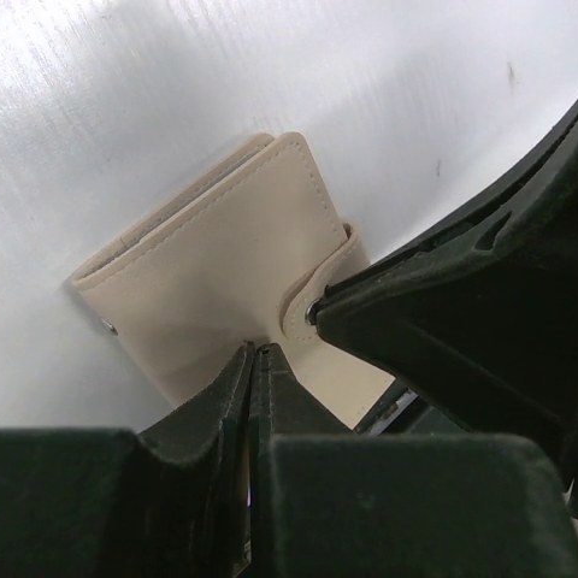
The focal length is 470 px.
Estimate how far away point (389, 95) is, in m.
0.18
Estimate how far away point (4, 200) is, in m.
0.12
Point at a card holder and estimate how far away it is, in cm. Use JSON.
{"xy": [225, 267], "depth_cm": 13.8}
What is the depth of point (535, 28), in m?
0.22
